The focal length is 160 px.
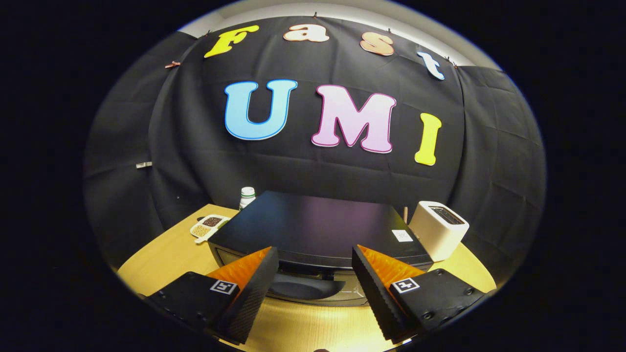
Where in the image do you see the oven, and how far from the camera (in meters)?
(313, 230), 0.241 meters

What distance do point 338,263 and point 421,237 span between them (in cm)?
42.5

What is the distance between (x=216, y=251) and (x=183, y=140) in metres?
0.752

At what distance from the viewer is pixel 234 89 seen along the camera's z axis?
560mm

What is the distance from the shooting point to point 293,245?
0.201 m

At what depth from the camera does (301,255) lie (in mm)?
183

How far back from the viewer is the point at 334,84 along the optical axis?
589 mm

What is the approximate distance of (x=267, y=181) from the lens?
0.699 meters

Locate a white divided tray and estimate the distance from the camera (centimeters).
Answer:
(210, 226), 44.1 centimeters

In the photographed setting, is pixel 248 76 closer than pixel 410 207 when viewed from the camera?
Yes

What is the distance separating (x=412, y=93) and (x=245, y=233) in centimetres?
94.9

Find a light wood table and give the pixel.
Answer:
(161, 259)

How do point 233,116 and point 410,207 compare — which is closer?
point 233,116

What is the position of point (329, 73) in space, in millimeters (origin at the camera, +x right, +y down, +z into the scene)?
(58, -577, 570)

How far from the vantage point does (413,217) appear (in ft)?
1.686

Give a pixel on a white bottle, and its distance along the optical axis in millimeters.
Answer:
(248, 195), 420 millimeters

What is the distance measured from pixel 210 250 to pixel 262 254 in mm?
380

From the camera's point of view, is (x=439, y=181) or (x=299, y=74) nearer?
(x=299, y=74)

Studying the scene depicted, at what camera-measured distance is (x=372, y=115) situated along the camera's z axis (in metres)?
0.633

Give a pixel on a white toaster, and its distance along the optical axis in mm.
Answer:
(439,230), 343 mm

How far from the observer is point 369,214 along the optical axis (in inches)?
12.20

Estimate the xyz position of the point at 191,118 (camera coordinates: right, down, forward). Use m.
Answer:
(-0.637, -0.372, 0.558)
